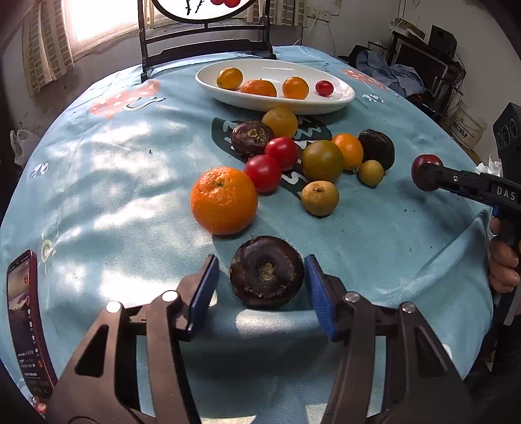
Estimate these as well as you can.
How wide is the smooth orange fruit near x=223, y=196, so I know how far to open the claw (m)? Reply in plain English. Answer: From the image, the width of the smooth orange fruit near x=223, y=196 is estimated at 0.04 metres.
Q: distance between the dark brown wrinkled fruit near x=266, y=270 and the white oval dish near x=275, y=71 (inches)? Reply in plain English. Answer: From the dark brown wrinkled fruit near x=266, y=270 to the white oval dish near x=275, y=71 it is 16 inches.
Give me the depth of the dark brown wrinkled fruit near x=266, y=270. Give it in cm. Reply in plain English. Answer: The dark brown wrinkled fruit near x=266, y=270 has a depth from the camera of 11 centimetres.
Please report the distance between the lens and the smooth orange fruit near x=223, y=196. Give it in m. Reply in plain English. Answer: Relative to the camera, the smooth orange fruit near x=223, y=196 sits at a depth of 0.12 metres.
